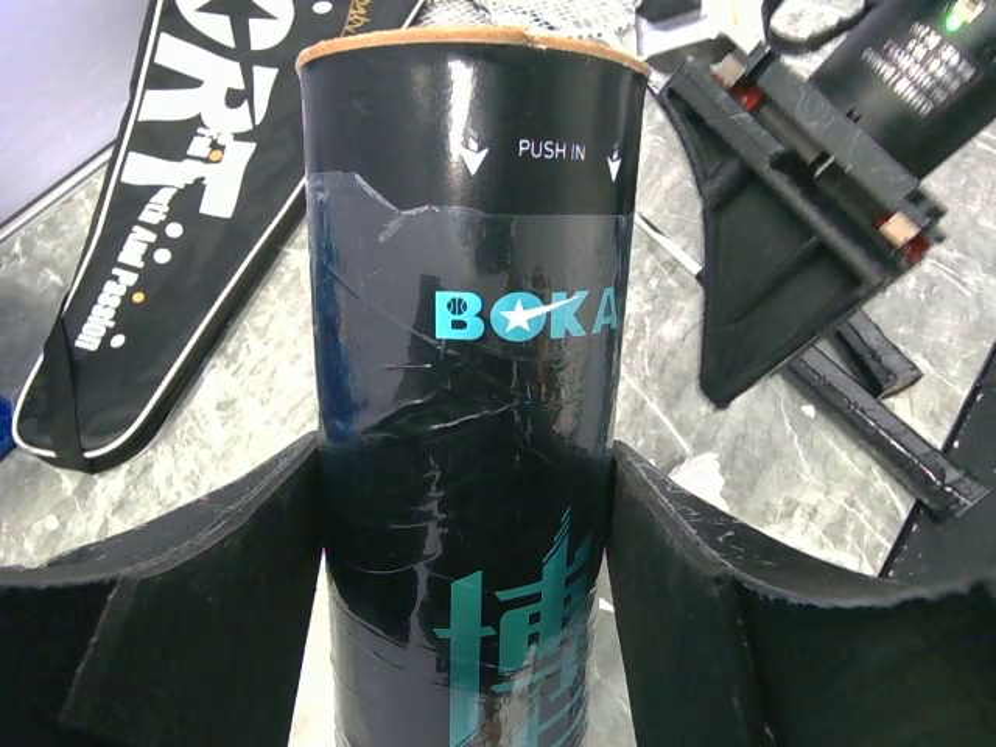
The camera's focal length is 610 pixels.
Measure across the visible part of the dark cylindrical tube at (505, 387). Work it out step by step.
True span ≈ 5.7 cm
Endpoints: (319, 387), (615, 387)
Apparent span = 615 - 319 = 296 px
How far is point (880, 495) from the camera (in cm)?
35.0
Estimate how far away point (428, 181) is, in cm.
9.3
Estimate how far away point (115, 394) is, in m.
0.422
